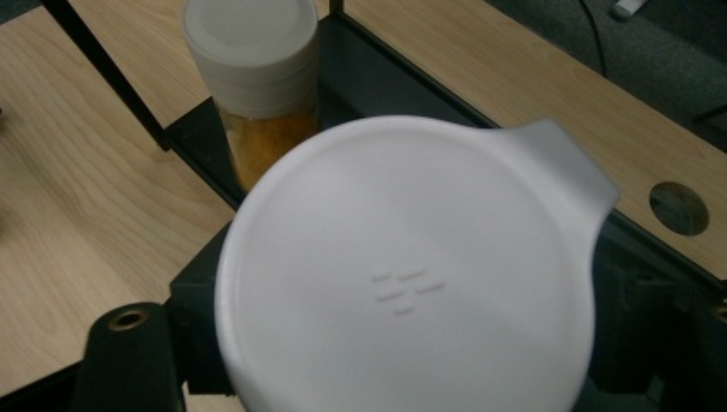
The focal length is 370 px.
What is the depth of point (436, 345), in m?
0.065
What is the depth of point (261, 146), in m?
0.200
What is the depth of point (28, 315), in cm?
24.1
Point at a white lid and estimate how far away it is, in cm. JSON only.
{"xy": [251, 36], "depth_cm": 14.9}
